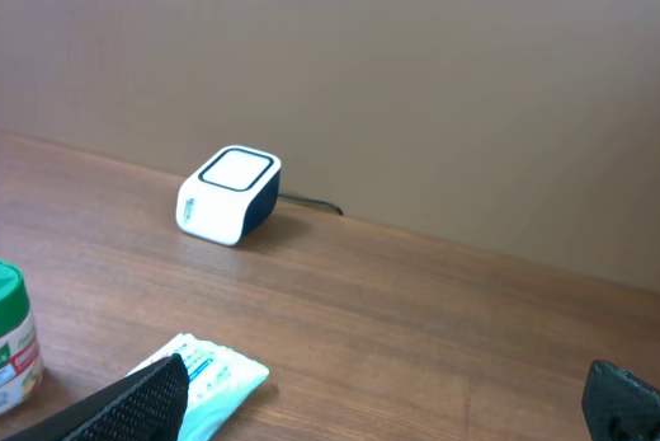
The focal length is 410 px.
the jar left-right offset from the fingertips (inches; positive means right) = -8.8
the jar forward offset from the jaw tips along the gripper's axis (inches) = 4.5
